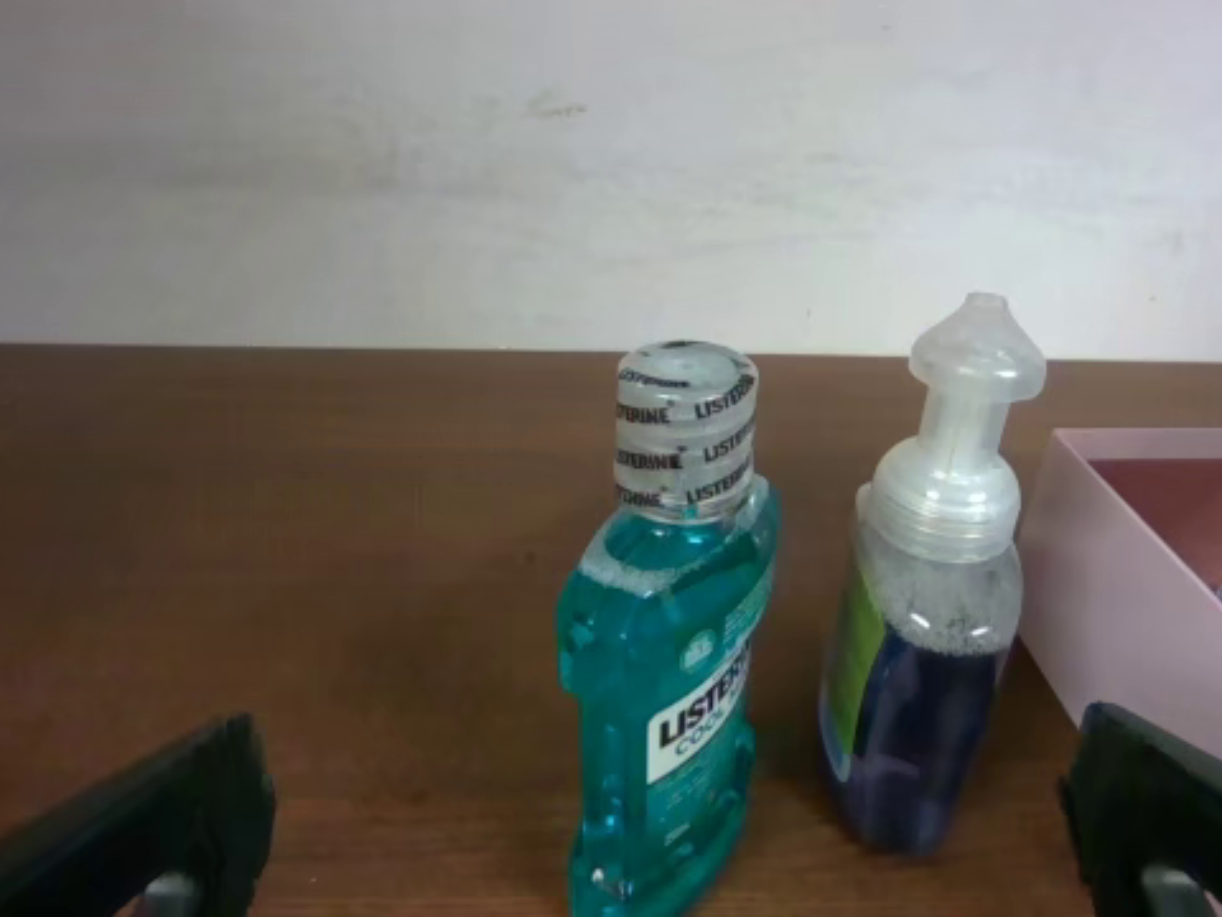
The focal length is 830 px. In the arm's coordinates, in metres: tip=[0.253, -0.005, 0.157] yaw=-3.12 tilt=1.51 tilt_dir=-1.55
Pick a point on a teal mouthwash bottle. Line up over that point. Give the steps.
Teal mouthwash bottle: pixel (665, 594)
Going straight down, the gripper lands: below the picture
Offset right in the picture ~ 0.000 m
Offset up in the picture ~ 0.077 m
Picture right, in the arm's axes = (cos(yaw), sin(yaw)) = (cos(-3.12), sin(-3.12)) = (-1.000, -0.022)
Picture up, in the arm's axes = (-sin(yaw), cos(yaw)) = (0.022, -1.000)
Move = offset right * picture right + offset up * picture up = 0.000 * (-1.000, -0.022) + 0.077 * (0.022, -1.000) = (0.002, -0.077) m
New position = tip + move = (0.253, -0.005) + (0.002, -0.077) = (0.255, -0.082) m
Length of the move = sqrt(0.002**2 + (-0.077)**2) = 0.077 m
Lined up before the move (within 0.02 m)? 0.077 >= 0.02, so no
